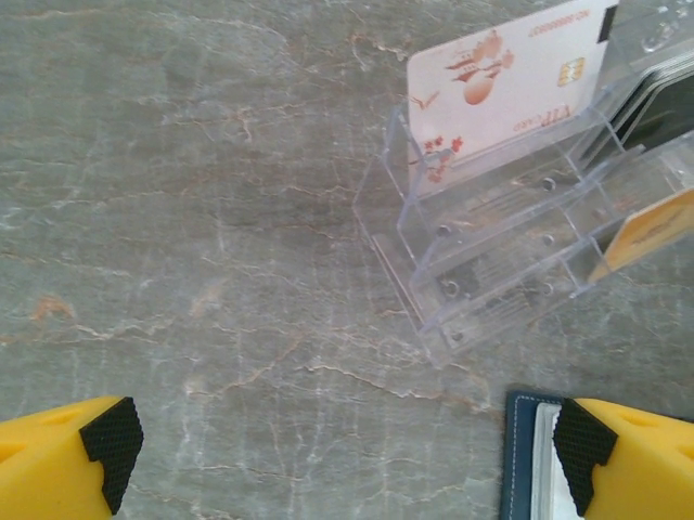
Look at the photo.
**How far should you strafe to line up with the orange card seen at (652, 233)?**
right by 17 cm

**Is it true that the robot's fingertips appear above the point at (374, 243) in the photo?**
no

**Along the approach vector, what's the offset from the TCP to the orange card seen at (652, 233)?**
approximately 15 cm

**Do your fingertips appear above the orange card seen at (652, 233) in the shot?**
no

